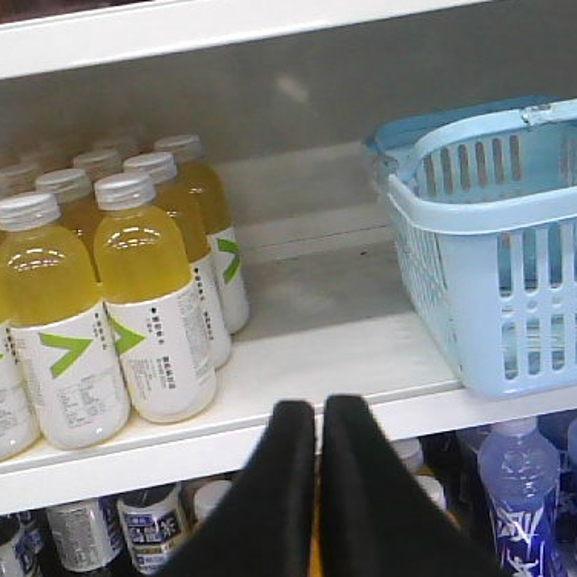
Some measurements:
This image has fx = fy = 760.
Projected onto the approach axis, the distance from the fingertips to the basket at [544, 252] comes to 34.4cm.
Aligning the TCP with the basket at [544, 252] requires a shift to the right.
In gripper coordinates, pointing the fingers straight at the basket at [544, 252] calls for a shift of 14.8cm to the right and 10.0cm down.
